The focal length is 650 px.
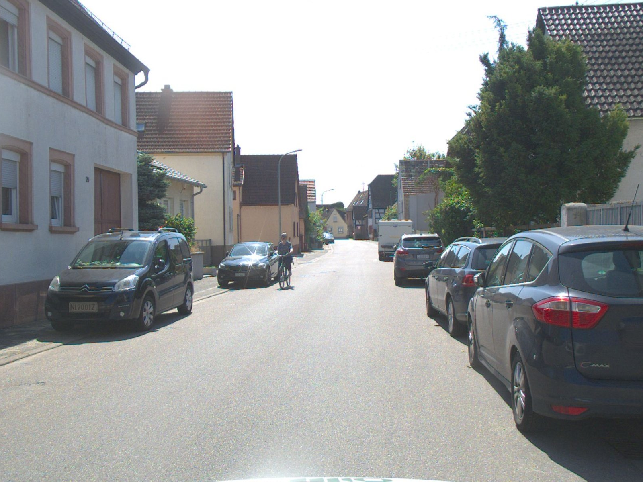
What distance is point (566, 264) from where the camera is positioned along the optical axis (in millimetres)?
5048

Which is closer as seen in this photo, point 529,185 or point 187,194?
point 529,185

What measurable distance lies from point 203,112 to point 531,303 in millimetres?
38147

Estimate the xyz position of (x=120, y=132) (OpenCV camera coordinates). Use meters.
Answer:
(-5.60, -2.87, 17.90)

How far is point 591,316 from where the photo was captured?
15.4ft

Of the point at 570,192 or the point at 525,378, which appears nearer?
the point at 525,378

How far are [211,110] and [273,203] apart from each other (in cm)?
1772

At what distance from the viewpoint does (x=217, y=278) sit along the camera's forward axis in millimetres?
26707

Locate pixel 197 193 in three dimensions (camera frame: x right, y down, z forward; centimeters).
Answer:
(-746, -276, 3887)

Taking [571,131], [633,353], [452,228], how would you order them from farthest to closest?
[452,228]
[571,131]
[633,353]

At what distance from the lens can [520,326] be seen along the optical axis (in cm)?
553

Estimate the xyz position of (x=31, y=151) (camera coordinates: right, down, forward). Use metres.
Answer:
(-5.89, -1.73, 13.06)

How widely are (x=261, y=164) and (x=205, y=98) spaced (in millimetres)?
19022

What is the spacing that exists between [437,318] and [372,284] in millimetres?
9442

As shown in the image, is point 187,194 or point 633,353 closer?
point 633,353

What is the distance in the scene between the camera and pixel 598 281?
5278 millimetres

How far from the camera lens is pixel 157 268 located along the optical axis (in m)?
12.2

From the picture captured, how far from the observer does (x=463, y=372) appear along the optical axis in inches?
301

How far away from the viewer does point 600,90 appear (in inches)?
757

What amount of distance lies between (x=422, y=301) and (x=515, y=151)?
4667mm

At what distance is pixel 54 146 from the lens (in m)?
13.9

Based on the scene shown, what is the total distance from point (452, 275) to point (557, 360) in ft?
16.8

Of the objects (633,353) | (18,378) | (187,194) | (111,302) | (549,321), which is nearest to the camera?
(633,353)
